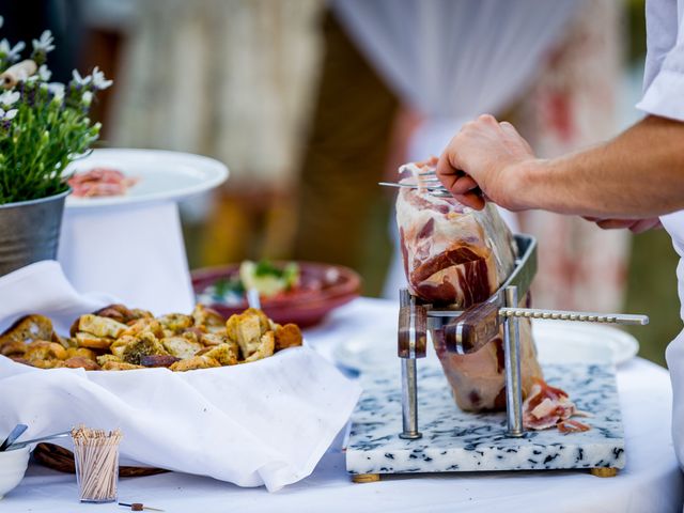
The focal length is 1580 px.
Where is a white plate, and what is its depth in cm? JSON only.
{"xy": [544, 338], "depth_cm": 212.7}
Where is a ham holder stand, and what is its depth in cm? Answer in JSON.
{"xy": [481, 429], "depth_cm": 165.7}
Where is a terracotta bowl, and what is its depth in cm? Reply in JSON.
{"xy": [297, 302], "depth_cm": 217.2}
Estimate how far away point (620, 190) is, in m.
1.422
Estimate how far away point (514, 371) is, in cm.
162.2
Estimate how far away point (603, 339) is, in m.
2.098
